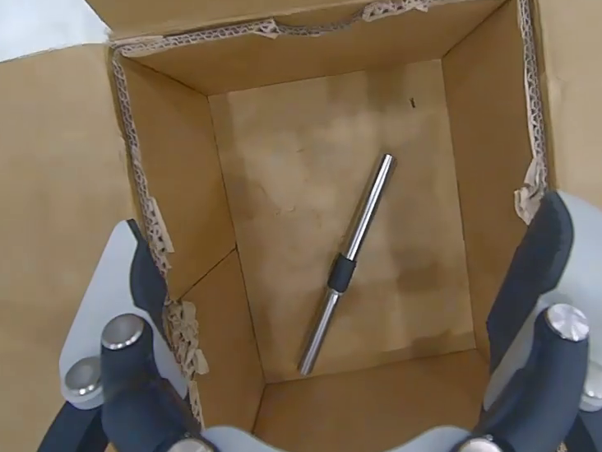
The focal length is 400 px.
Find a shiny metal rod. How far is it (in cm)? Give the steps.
Location: (344, 263)
Edge pixels: (301, 374), (387, 154)
Size in pixels = sqrt((387 - 301)^2 + (374 - 154)^2) = 236 px
Actual size ≈ 21.8 cm
Depth = focal length * actual size / size in pixels = 400 * 21.8 / 236 = 36.9 cm
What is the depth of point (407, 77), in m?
0.37
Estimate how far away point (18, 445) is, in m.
0.22
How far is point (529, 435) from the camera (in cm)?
6.2
